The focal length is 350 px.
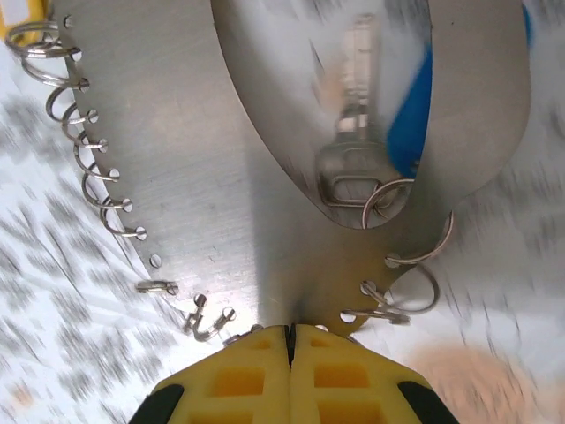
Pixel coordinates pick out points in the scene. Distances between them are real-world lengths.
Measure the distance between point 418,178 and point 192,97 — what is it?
0.068 meters

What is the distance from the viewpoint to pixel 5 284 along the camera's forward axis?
0.151 m

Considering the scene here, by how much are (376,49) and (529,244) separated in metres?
0.069

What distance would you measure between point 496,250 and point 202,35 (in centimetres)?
10.3

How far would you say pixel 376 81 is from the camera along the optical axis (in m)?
0.095

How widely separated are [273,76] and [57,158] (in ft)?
0.290

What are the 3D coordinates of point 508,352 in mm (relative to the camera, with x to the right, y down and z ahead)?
(67, 42, 103)

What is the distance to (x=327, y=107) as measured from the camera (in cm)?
10.0

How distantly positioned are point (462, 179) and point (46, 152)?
143 millimetres

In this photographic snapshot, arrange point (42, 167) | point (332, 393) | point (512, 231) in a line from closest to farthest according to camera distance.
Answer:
1. point (332, 393)
2. point (512, 231)
3. point (42, 167)

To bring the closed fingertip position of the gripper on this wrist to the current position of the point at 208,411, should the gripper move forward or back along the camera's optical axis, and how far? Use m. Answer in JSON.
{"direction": "back", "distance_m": 0.035}

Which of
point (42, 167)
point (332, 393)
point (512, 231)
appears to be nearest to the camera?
point (332, 393)

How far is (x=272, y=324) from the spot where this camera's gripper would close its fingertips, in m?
0.018

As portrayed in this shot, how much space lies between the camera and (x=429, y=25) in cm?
8.9

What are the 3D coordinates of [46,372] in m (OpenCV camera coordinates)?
(-0.110, 0.074, 0.157)

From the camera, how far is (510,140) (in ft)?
0.280

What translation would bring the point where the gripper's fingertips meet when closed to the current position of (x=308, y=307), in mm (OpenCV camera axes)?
(6, -6, 13)

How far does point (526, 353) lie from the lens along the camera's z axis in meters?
0.101

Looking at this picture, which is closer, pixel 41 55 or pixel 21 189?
pixel 41 55

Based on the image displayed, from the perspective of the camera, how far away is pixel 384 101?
3.78 inches

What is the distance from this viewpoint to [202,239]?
0.109 metres

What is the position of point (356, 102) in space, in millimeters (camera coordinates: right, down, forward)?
(20, -31, 98)

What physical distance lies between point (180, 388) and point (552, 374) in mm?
107

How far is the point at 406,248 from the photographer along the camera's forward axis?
0.316 ft

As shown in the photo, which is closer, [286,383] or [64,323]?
[286,383]

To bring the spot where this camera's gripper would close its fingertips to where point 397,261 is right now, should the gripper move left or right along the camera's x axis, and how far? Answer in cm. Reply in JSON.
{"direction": "right", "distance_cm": 3.0}

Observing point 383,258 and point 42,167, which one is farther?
point 42,167
